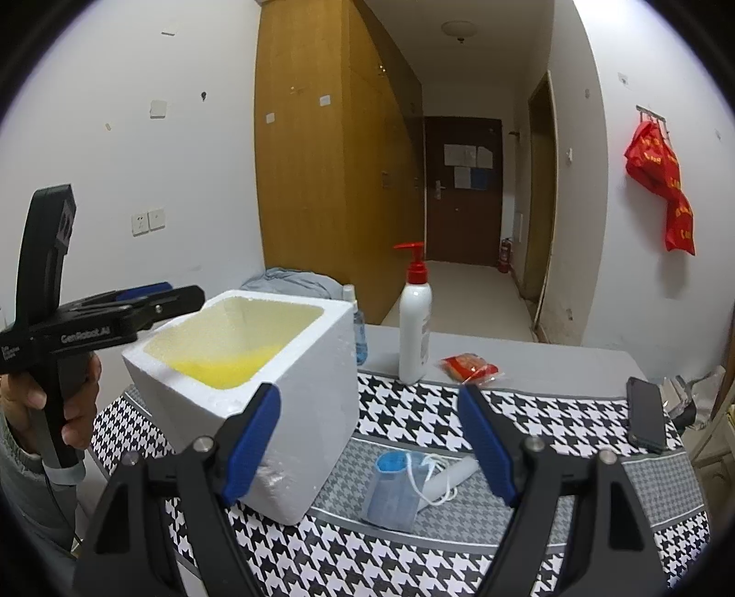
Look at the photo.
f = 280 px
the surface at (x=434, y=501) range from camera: 9.0 inches
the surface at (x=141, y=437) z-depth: 10.9 inches
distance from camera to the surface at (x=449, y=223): 141.1 inches
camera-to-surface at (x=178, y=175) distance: 38.1 inches
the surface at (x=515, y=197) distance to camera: 118.6 inches
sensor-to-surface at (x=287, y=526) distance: 8.0 inches
